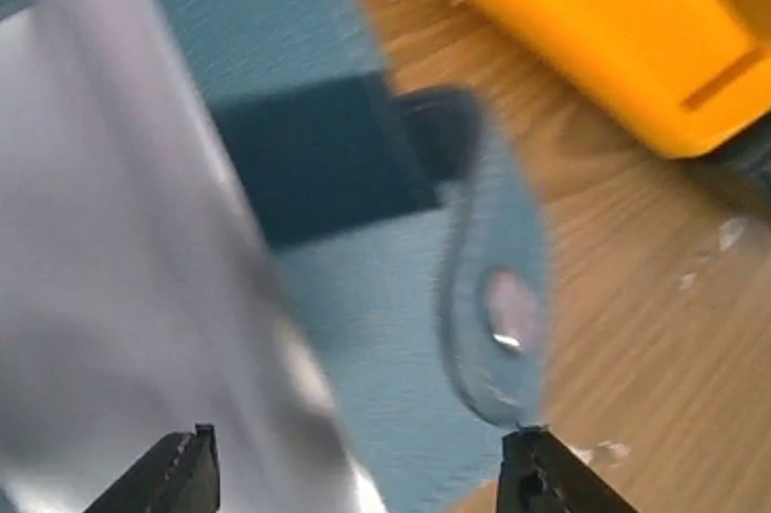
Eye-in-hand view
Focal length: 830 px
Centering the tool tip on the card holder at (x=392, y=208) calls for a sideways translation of 0.5 centimeters right.
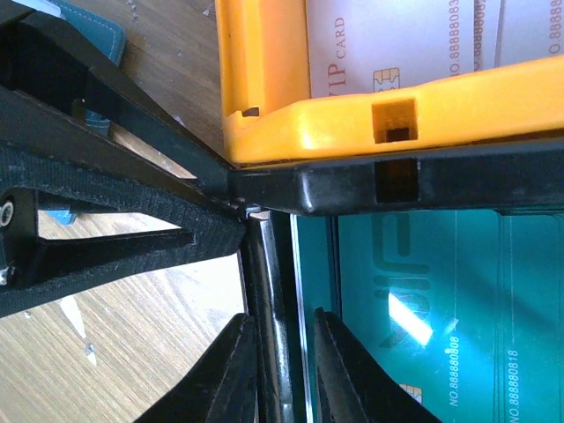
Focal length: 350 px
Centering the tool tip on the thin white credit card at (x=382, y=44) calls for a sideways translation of 3.3 centimeters right.
